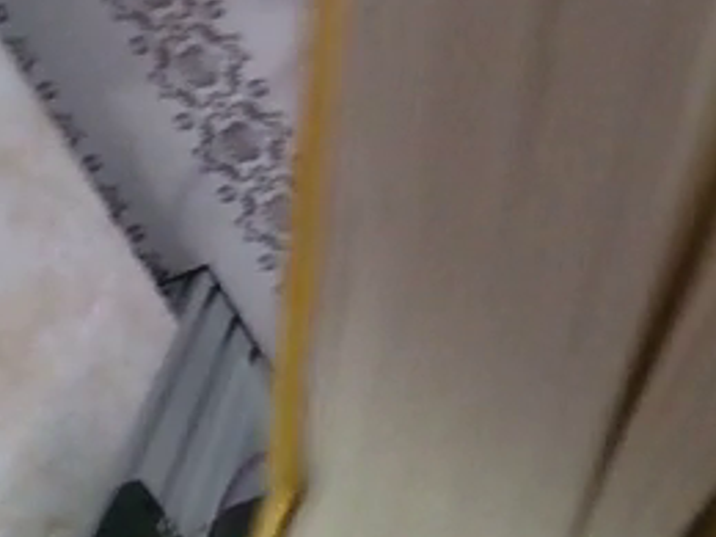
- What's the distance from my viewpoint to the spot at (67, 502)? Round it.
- 55cm
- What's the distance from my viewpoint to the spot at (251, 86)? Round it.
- 71cm
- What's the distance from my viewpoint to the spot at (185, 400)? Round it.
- 69cm
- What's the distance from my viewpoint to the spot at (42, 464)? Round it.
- 54cm
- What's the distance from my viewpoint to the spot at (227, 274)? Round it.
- 78cm
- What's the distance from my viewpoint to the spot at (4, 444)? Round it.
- 52cm
